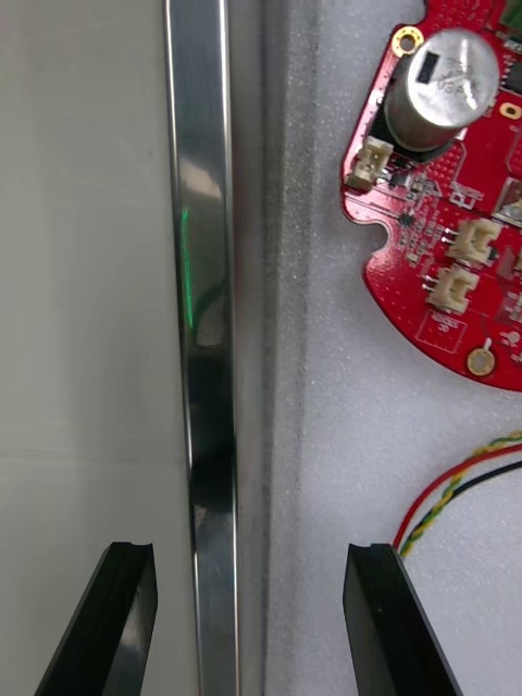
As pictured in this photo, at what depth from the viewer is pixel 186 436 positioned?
9.4 cm

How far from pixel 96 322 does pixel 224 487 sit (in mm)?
60

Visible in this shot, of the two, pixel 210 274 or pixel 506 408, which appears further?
pixel 506 408

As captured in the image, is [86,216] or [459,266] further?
[86,216]

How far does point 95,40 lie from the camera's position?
0.101m

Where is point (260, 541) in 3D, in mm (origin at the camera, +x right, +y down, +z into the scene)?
(3, 60, 132)

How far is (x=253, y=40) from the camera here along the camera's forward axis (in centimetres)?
9.4

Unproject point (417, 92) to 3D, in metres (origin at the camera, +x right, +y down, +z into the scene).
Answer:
(0.028, -0.044, 0.073)

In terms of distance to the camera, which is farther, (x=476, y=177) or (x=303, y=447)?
(x=303, y=447)

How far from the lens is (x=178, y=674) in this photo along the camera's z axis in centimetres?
16.4

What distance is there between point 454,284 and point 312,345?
3.8 centimetres

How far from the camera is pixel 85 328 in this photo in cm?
12.3

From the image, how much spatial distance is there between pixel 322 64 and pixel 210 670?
15.3 centimetres

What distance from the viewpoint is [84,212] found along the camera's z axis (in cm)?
11.3

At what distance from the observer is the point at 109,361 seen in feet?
0.413

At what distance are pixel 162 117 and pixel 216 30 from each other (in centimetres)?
3.7

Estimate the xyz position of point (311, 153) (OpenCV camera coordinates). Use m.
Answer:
(0.014, -0.045, 0.100)

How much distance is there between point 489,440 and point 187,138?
0.108 metres

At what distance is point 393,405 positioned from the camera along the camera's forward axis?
11.6cm

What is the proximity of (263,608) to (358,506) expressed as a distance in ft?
0.162

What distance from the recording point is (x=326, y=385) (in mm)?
116
